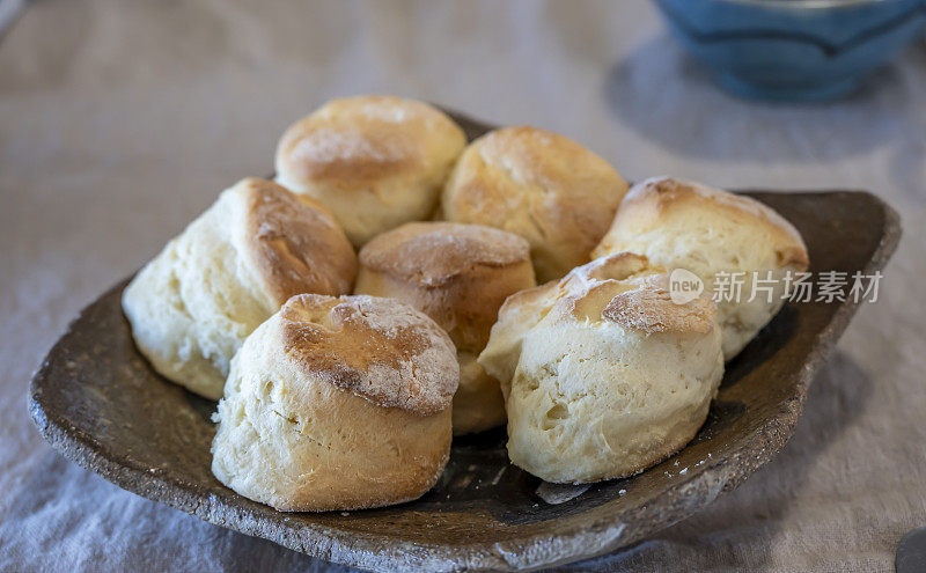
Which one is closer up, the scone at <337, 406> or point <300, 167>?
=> The scone at <337, 406> is closer to the camera.
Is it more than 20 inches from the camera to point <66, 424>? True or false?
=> false
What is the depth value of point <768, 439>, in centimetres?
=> About 36.3 centimetres.
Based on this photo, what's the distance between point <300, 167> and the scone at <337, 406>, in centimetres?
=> I get 11.1 centimetres.
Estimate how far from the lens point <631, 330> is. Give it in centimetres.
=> Its depth is about 36.4 centimetres.
